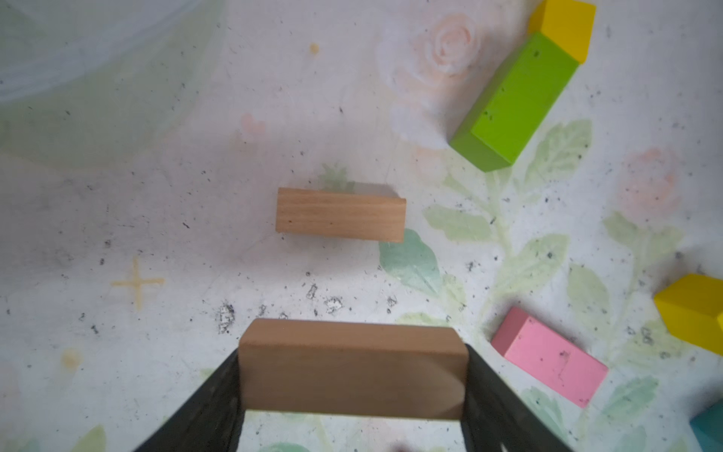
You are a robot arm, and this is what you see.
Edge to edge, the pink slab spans 1.1 inches.
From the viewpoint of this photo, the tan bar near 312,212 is 5.8 inches away.
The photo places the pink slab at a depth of 6.0 inches.
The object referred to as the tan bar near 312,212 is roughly 2.9 inches long.
